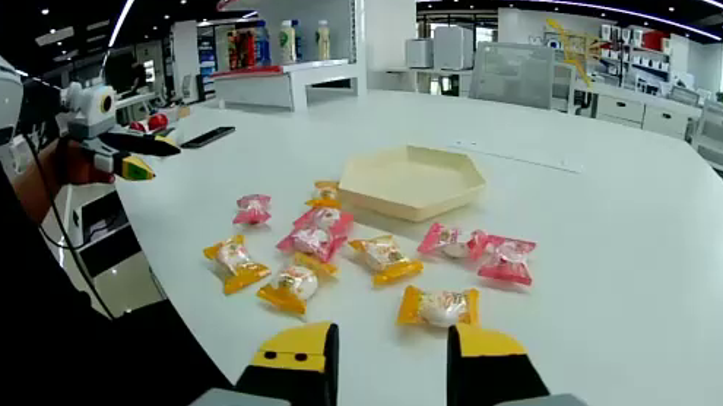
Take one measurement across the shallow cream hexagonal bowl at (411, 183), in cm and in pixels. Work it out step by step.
Real size: about 19.4 cm
Edges: (344, 172), (477, 194)
Size in pixels = sqrt((477 - 344)^2 + (194 - 172)^2) = 135 px
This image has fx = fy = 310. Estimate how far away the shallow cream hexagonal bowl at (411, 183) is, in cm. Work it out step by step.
Depth = focal length * real size / size in pixels = 310 * 19.4 / 135 = 44.5 cm
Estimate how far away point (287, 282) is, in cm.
24.9
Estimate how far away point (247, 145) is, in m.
0.704
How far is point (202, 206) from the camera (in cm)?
41.6
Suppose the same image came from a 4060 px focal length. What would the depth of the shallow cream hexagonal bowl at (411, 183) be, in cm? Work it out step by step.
Depth = focal length * real size / size in pixels = 4060 * 19.4 / 135 = 583.4 cm
